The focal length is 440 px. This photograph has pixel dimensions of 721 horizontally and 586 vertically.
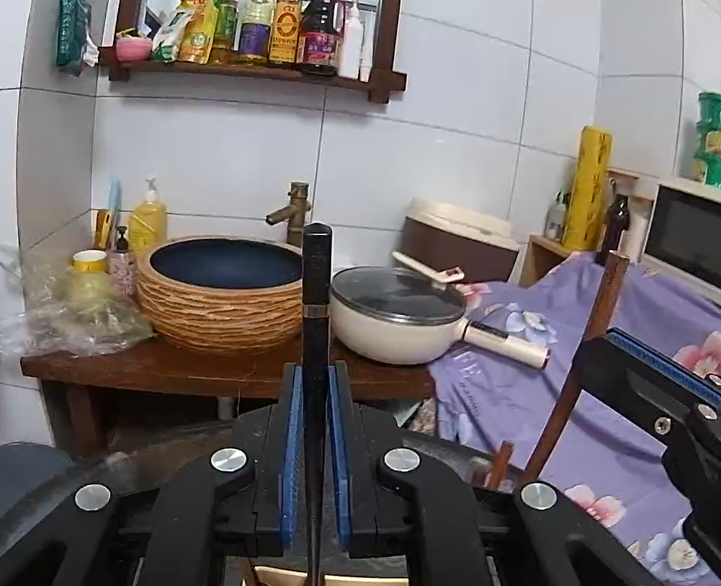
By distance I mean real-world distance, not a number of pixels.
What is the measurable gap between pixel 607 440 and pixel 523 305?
36.6 cm

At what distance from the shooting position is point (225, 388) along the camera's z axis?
0.73m

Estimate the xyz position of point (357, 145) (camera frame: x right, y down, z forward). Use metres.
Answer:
(-0.004, -0.379, 1.103)

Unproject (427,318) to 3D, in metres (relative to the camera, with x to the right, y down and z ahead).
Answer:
(0.124, 0.047, 0.811)

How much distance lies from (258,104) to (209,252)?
38.8cm

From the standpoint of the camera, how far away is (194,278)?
940 millimetres

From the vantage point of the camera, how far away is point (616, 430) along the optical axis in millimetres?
718

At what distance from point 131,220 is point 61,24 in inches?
19.85

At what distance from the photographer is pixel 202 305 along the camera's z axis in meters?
0.71

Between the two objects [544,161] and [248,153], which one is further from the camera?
[544,161]

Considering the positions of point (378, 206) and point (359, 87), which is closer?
point (359, 87)

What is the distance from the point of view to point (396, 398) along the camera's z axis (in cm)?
86.8

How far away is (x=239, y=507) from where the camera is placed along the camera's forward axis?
7.3 centimetres

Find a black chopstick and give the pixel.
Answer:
(316,324)

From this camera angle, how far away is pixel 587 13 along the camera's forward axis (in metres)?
1.10

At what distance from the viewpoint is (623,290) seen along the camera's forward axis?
93.9 centimetres

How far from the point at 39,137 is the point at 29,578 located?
876mm

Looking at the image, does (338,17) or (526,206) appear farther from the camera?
(526,206)
